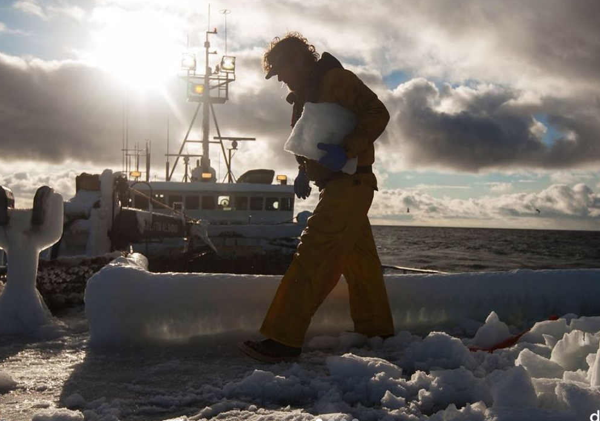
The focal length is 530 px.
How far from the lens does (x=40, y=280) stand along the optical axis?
15.2 ft

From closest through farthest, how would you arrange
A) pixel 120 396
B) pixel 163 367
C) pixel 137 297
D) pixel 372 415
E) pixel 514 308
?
pixel 372 415 → pixel 120 396 → pixel 163 367 → pixel 137 297 → pixel 514 308

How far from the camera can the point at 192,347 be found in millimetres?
2861

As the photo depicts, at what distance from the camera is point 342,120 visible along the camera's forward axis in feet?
9.21

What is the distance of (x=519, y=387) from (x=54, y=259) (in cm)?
510

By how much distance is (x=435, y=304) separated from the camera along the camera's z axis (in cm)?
335

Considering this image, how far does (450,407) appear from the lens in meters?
1.55

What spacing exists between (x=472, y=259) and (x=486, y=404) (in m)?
35.7

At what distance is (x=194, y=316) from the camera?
2.89 metres

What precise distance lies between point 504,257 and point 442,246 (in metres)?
16.1

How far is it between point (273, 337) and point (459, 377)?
1028 millimetres

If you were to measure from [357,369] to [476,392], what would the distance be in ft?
1.54

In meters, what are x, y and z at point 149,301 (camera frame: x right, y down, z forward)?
(-0.79, 0.48, 2.82)

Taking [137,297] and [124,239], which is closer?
[137,297]

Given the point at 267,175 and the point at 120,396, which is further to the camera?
the point at 267,175

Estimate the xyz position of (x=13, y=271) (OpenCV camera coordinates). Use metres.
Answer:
(-1.72, 0.36, 3.23)

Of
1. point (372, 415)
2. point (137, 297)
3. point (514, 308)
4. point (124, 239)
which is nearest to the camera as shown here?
point (372, 415)

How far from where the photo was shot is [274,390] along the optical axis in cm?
193

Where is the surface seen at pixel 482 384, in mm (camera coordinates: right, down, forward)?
(609, 580, 1758)

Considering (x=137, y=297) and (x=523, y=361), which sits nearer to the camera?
(x=523, y=361)

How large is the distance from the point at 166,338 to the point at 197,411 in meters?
1.15

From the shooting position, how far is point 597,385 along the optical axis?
62.8 inches

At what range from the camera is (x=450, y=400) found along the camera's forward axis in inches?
70.1
